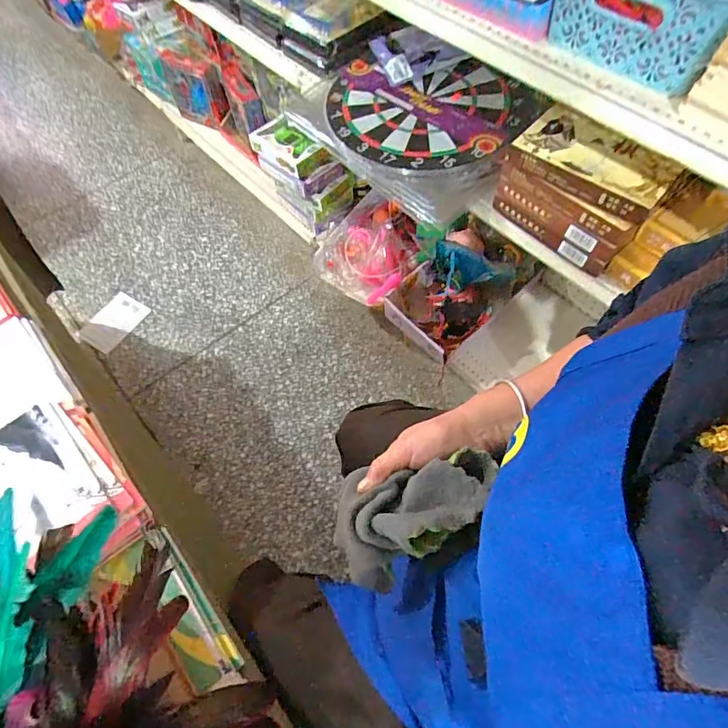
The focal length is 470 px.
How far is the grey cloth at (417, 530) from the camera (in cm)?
38.9
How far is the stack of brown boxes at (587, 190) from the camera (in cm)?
66.9
